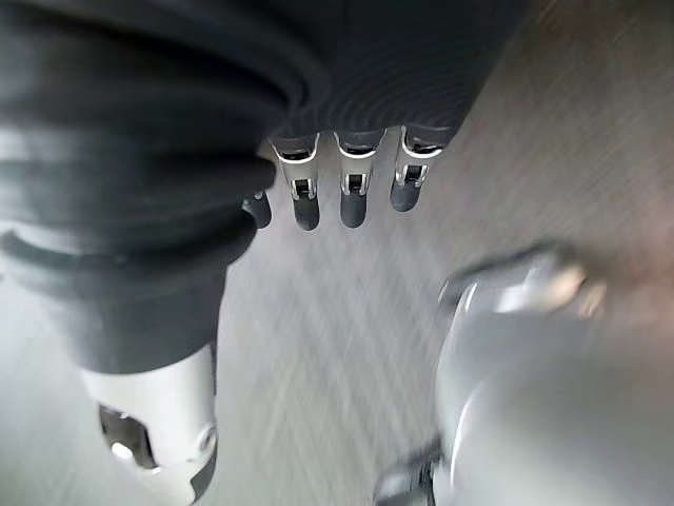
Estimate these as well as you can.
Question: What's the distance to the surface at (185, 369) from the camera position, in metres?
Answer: The surface at (185, 369) sits about 0.069 metres away.

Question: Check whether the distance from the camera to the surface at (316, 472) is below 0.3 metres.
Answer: no

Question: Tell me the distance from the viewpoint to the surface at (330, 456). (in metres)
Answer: Estimated at 0.604 metres.

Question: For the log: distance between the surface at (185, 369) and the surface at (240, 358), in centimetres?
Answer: I get 56.0 centimetres.

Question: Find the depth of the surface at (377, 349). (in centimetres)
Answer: I'd estimate 57.1 centimetres.

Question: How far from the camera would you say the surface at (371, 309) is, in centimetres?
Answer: Estimated at 56.3 centimetres.

